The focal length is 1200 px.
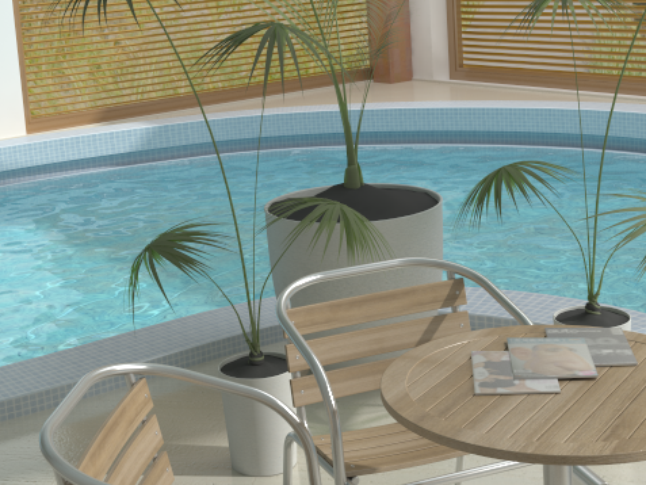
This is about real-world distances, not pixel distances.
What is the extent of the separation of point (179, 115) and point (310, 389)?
8498mm

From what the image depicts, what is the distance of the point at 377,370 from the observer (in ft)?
10.8

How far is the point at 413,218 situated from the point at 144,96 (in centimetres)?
1455

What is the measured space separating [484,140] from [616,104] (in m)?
1.15

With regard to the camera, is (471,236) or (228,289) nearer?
(228,289)

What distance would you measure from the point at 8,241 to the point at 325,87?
17.5ft

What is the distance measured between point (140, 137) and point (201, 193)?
1.49m

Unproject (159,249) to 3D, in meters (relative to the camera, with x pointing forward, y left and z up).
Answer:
(3.67, 0.50, -0.02)

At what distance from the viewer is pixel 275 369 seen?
3776mm

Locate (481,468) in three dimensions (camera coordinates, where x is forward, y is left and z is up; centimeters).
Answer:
(297, -37, -54)

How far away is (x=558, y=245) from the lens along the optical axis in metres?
7.15

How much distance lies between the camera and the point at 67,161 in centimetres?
1025

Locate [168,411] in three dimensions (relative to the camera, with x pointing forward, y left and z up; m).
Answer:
(4.33, 0.55, -0.60)

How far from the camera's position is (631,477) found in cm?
369

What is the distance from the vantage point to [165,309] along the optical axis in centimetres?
635

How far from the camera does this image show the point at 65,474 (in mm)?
2221

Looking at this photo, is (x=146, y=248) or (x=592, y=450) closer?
(x=592, y=450)

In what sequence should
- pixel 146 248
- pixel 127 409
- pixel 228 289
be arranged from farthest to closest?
1. pixel 228 289
2. pixel 146 248
3. pixel 127 409

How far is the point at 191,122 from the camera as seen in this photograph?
10532 mm

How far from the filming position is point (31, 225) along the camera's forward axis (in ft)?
27.7

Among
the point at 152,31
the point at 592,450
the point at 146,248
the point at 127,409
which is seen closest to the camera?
the point at 592,450

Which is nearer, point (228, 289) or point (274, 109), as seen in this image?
point (228, 289)

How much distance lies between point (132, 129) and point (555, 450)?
8521 millimetres
